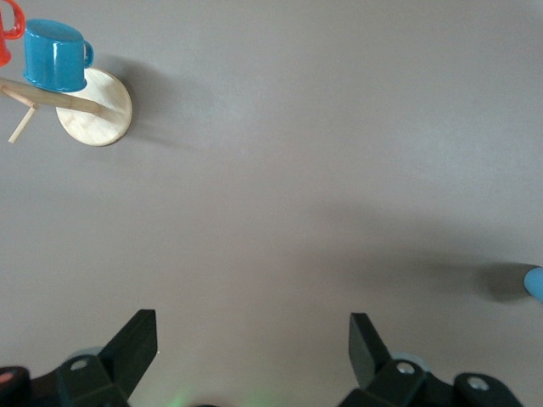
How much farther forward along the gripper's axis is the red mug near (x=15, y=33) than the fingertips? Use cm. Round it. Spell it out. Twenty-two centimetres
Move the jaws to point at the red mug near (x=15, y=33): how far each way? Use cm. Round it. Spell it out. Twenty-seven centimetres left / twenty-four centimetres up
